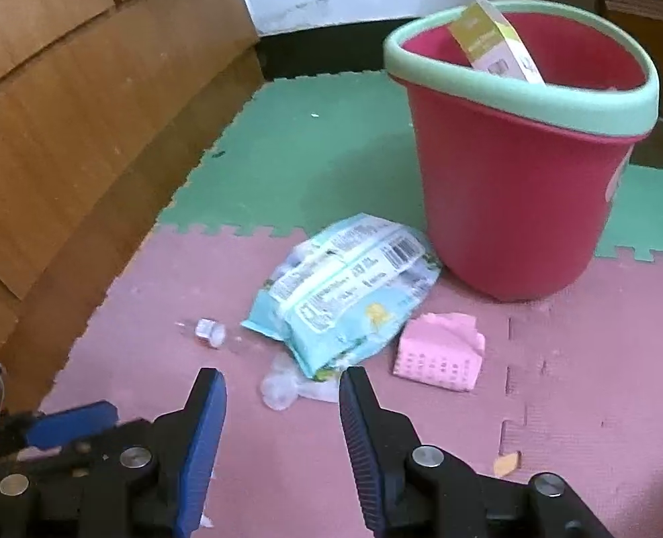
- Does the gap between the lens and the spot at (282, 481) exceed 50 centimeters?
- no
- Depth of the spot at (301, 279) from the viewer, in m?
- ~0.415 meters
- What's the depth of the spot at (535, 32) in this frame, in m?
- ~0.348 meters
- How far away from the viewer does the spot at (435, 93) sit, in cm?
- ~25.2 centimeters
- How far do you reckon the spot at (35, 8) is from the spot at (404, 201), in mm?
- ~546 millimeters
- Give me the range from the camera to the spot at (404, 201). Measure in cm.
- ~55.0 centimeters
